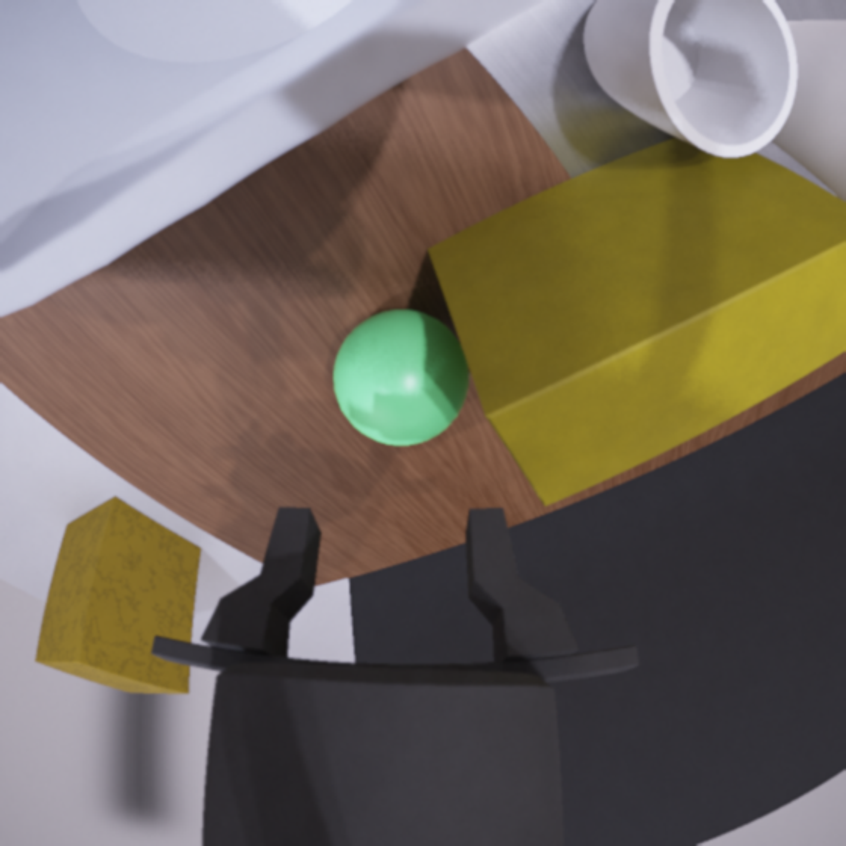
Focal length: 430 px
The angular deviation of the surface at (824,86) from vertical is 11 degrees.
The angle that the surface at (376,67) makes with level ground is 0 degrees.
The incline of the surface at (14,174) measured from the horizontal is 83 degrees.
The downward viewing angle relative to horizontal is 42 degrees.
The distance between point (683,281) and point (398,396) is 4.0 in.
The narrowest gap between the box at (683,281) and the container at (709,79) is 0.4 in.
